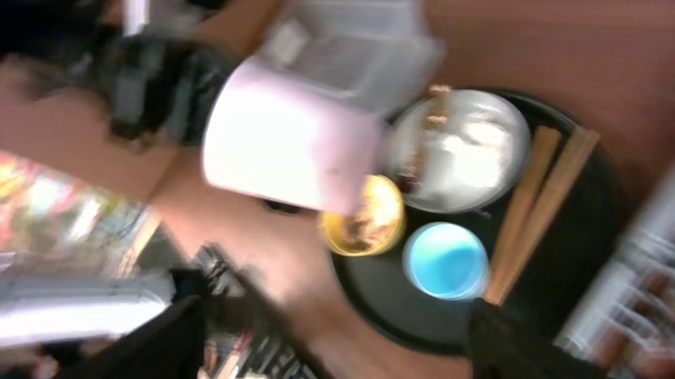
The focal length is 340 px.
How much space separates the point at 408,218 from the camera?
484mm

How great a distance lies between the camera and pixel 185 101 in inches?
8.57

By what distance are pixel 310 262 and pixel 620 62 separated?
0.49 metres

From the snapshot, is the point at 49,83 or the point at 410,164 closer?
the point at 49,83

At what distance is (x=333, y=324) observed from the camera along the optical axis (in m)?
0.49

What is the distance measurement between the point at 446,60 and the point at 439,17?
10.4cm

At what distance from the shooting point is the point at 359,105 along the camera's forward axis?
1.712ft

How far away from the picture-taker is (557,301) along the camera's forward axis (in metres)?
0.35

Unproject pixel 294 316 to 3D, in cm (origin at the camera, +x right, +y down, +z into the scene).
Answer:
(-6.1, 19.9, 53.0)

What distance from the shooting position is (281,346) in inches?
19.67

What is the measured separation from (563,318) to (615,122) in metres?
0.23

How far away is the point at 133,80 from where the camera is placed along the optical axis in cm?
19.9

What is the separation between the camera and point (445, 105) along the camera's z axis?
1.656ft

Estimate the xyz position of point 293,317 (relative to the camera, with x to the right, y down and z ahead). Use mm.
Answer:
(-63, 201, 530)

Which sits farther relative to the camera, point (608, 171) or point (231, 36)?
point (231, 36)

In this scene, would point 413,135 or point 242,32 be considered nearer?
point 413,135

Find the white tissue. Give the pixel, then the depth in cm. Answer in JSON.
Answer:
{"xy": [475, 142], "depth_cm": 43.7}

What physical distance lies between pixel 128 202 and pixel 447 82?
802 millimetres
